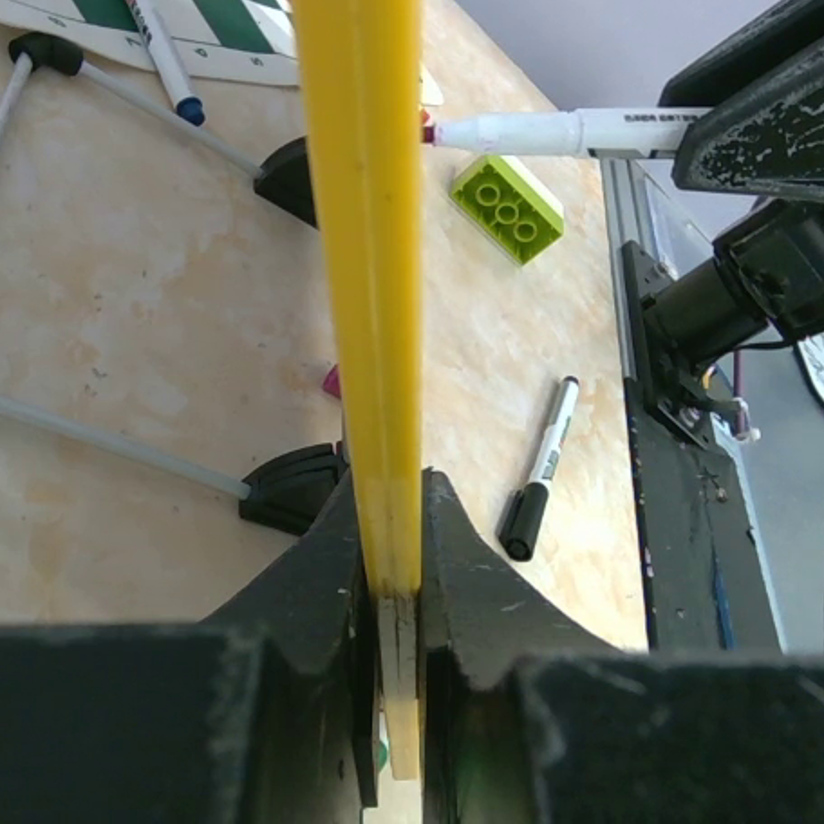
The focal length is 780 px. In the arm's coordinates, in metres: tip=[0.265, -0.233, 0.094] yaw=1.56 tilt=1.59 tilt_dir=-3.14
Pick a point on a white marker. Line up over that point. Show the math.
White marker: pixel (615, 132)
Going straight down, the gripper lands at: (182, 641)
Offset right in the image ≈ 0.010 m
Offset up in the image ≈ 0.060 m
Image right, in the arm's axes = (cos(yaw), sin(yaw)) = (cos(1.56), sin(1.56)) = (0.011, 1.000)
Image up, in the arm's axes = (-sin(yaw), cos(yaw)) = (-1.000, 0.011)
Move = offset right × image right + offset up × image up = 0.010 × (0.011, 1.000) + 0.060 × (-1.000, 0.011) = (-0.060, 0.011) m
New position = tip + move = (0.265, -0.233) + (-0.060, 0.011) = (0.205, -0.222) m
Distance to move = √((-0.060)² + 0.011²) = 0.061 m
Lined up to begin with (within 0.02 m)? 0.061 ≥ 0.02, so no
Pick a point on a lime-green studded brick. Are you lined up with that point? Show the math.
Lime-green studded brick: pixel (508, 201)
Going straight down, the gripper lands at: (182, 641)
Offset right in the image ≈ 0.145 m
Offset up in the image ≈ 0.305 m
Image right, in the arm's axes = (cos(yaw), sin(yaw)) = (cos(1.56), sin(1.56)) = (0.011, 1.000)
Image up, in the arm's axes = (-sin(yaw), cos(yaw)) = (-1.000, 0.011)
Move = offset right × image right + offset up × image up = 0.145 × (0.011, 1.000) + 0.305 × (-1.000, 0.011) = (-0.303, 0.148) m
New position = tip + move = (0.265, -0.233) + (-0.303, 0.148) = (-0.038, -0.085) m
Distance to move = √((-0.303)² + 0.148²) = 0.337 m
Lined up (within 0.02 m)? 0.337 ≥ 0.02, so no
